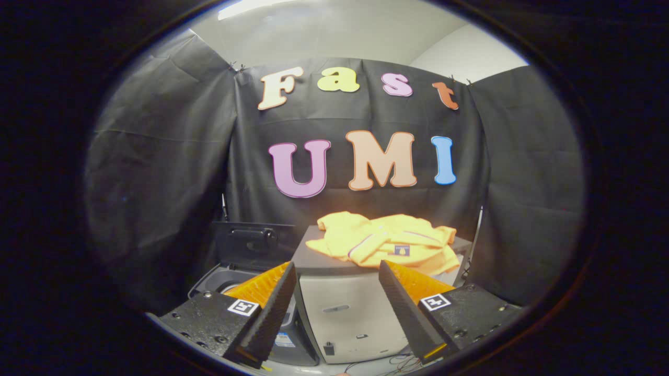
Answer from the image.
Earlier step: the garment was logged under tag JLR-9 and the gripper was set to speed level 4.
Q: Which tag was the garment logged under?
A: The garment was logged under tag JLR-9.
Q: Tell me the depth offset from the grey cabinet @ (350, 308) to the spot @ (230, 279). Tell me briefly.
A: 22.2 cm, approximately.
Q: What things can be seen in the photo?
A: Colourful letters, dark curtains, yellow fabric, grey box, gripper fingers
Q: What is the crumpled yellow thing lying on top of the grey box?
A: A piece of fabric, likely clothing
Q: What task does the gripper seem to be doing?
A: Probably handling a piece of clothing
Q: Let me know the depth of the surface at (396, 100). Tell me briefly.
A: About 73.1 cm.
